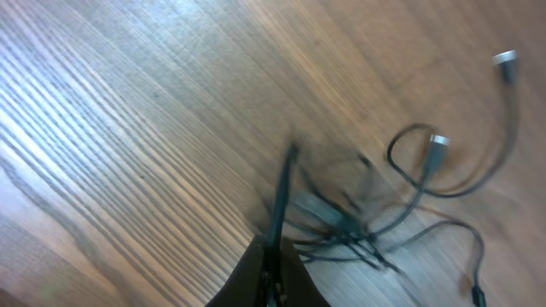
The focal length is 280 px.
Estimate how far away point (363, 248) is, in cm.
27.3
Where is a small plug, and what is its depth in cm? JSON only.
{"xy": [505, 60], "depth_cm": 24.2}
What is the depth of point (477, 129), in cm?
25.4
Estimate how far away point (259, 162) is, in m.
0.245
